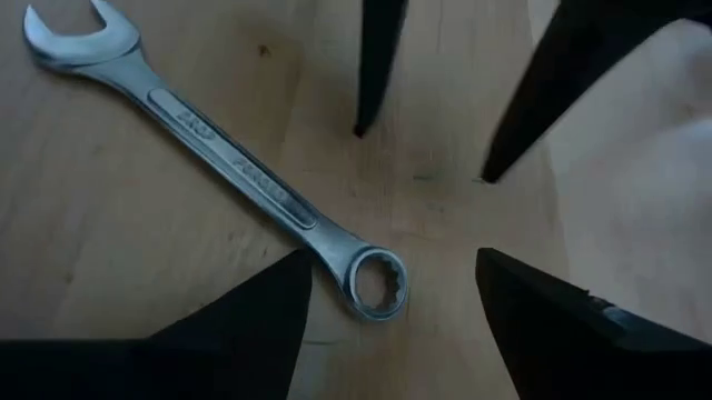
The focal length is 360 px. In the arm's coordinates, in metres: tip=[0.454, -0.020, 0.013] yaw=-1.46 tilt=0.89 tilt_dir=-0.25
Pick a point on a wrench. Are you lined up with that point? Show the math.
Wrench: pixel (223, 167)
Spot straight below the gripper: (376, 274)
Offset right in the picture ≈ -0.053 m
Offset up in the picture ≈ 0.025 m
Picture right, in the arm's axes = (cos(yaw), sin(yaw)) = (cos(-1.46), sin(-1.46)) = (0.111, -0.994)
Picture up, in the arm's axes = (-sin(yaw), cos(yaw)) = (0.994, 0.111)
Move = offset right × picture right + offset up × picture up = -0.053 × (0.111, -0.994) + 0.025 × (0.994, 0.111) = (0.019, 0.055) m
New position = tip + move = (0.454, -0.020) + (0.019, 0.055) = (0.473, 0.035) m
Length of the move = √(0.019² + 0.055²) = 0.058 m
Lined up (within 0.02 m)? 0.058 ≥ 0.02, so no
